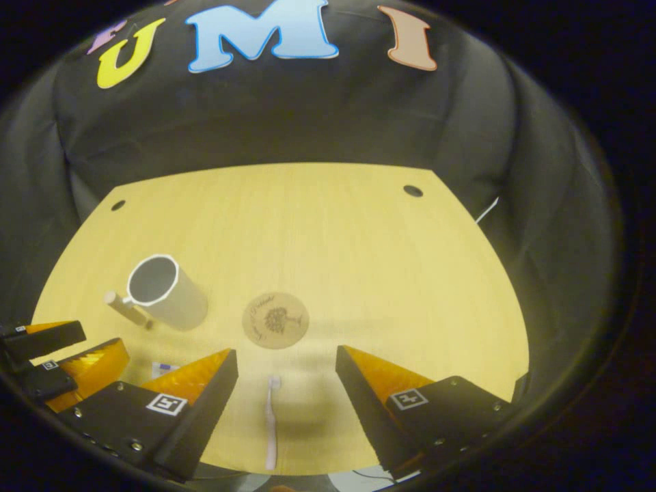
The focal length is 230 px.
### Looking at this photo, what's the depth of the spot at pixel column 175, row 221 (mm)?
377 millimetres

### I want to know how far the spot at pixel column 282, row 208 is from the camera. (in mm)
433 millimetres

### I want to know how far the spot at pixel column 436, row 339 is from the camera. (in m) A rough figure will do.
0.27 metres

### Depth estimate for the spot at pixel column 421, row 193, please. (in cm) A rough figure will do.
56 centimetres

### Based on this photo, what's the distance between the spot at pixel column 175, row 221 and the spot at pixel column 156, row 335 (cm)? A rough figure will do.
27 centimetres

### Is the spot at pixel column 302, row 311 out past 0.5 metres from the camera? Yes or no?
no

